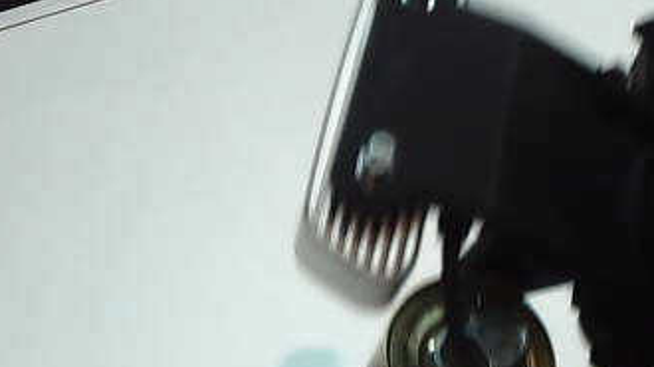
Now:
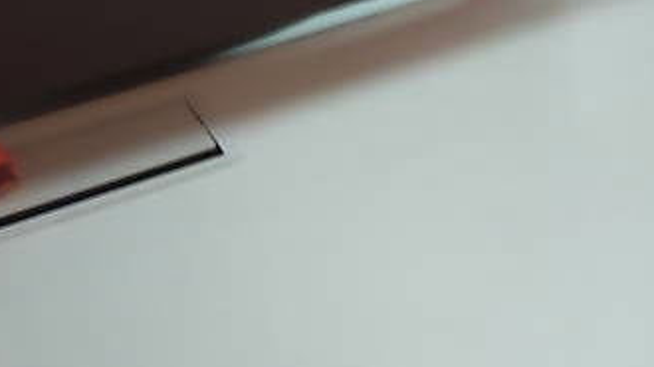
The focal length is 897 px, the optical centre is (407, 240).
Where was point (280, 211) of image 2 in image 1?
[244, 42]
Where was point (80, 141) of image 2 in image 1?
out of view
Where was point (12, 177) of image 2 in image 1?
out of view
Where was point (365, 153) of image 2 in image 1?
out of view
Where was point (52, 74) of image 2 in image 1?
out of view
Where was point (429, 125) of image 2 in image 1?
out of view
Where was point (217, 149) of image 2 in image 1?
out of view
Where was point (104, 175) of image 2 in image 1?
out of view
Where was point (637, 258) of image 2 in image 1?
out of view
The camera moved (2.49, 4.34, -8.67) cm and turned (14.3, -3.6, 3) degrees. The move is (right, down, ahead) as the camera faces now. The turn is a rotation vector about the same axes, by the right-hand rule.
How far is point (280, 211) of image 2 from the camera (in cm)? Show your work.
In image 1: (244, 42)
Lens distortion: small
Corrected for the turn = (244, 42) rotated by (-14.3, 3.6, -3) degrees = (301, 277)
Shift in y = 277 - 211 = 66 px
Pixels from centre = 277 - 240 = 37 px
Depth = (focal length * move down - pixels from centre * move ahead) / shift = (897 * 4.34 - 37 * (-8.67)) / 66 = (3892.98 - (-320.79)) / 66 = 4213.77 / 66 = 63.8 cm
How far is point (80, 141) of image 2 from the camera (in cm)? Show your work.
In image 1: out of view, so can't triangulate
Estimated depth ≈ 71.8 cm
